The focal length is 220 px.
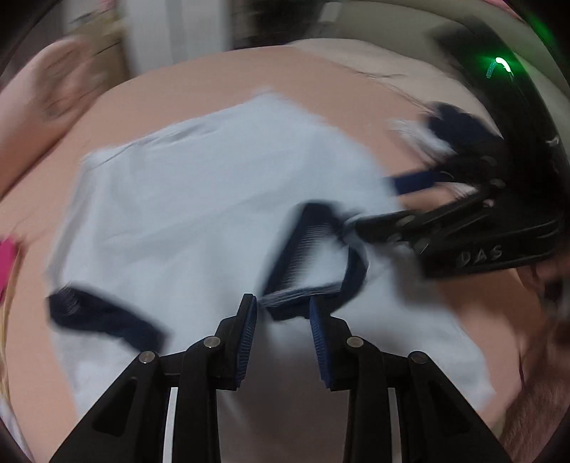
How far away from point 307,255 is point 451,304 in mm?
141

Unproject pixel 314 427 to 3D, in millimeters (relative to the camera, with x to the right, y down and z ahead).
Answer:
(21, 117, 103)

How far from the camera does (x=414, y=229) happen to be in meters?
0.12

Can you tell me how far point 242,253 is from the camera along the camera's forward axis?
17.0cm

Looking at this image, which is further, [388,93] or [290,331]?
[388,93]

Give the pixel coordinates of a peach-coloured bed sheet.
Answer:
[170,85]

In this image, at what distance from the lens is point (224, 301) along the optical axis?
14.7 cm

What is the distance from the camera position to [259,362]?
0.417 ft

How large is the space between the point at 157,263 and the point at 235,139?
0.19 metres

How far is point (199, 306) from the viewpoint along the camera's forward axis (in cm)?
14.6

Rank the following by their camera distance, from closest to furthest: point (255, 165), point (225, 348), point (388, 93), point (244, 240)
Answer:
point (225, 348) → point (244, 240) → point (255, 165) → point (388, 93)

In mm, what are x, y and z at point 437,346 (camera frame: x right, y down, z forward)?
(123, 81, 129)

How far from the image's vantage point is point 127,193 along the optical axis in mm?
214

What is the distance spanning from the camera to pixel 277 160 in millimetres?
240

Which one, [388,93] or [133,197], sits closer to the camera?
[133,197]

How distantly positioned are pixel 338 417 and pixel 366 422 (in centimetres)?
9.5

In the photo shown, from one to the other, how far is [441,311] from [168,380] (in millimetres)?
195

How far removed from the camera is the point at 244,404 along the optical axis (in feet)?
0.37
